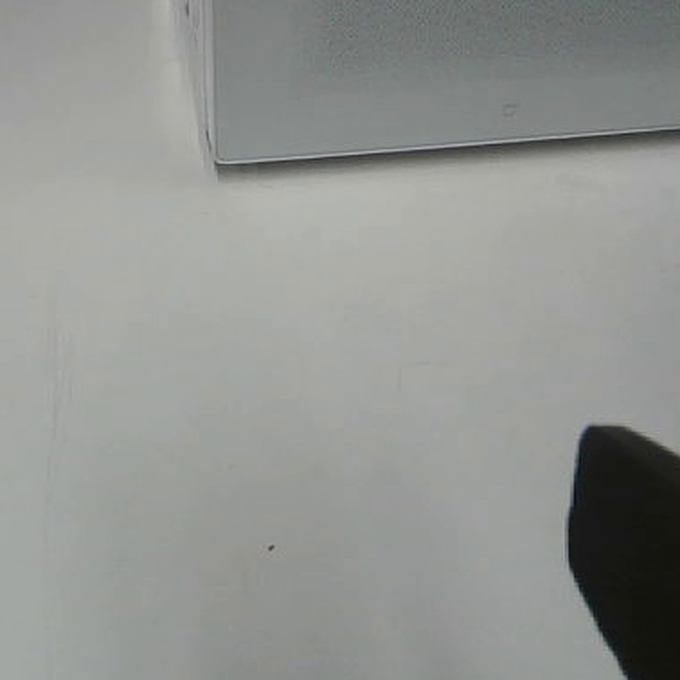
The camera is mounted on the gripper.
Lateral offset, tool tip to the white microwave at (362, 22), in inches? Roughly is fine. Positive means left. -3
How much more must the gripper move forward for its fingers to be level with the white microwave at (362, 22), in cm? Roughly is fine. 38
